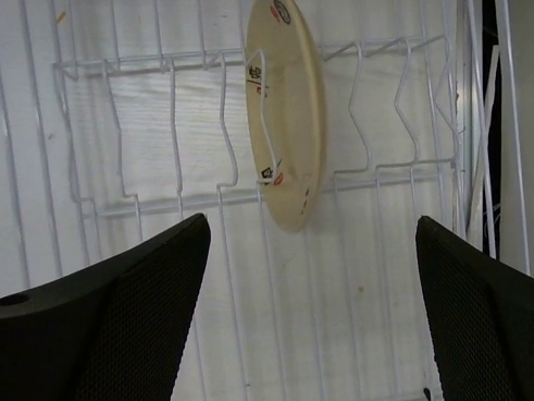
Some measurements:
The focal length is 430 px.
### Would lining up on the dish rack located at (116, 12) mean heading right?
no

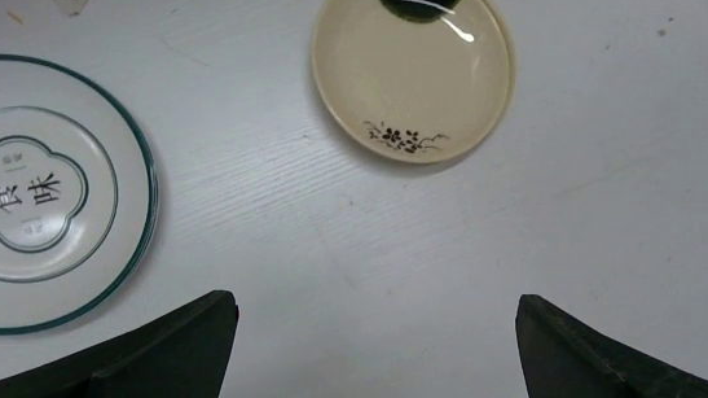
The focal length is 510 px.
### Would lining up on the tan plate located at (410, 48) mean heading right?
yes

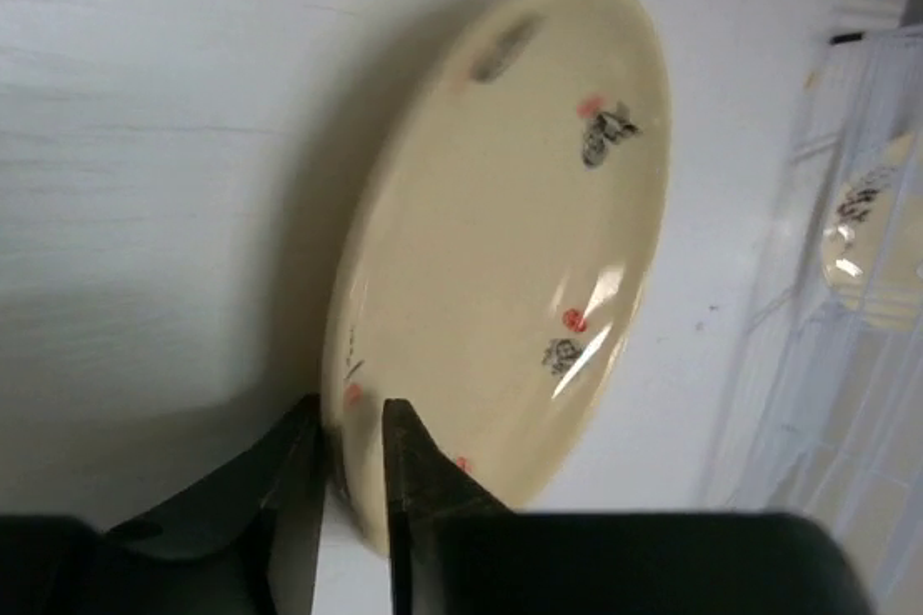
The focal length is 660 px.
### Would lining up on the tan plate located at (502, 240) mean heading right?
yes

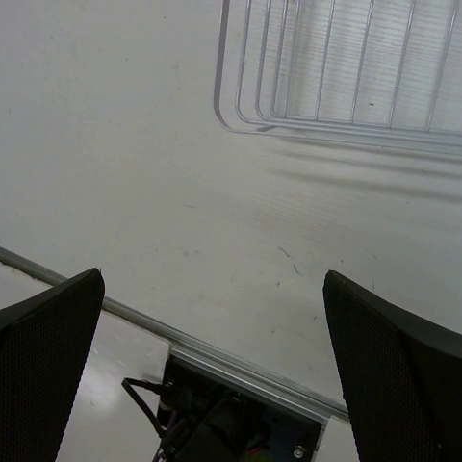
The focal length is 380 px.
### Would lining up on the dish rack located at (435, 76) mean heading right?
yes

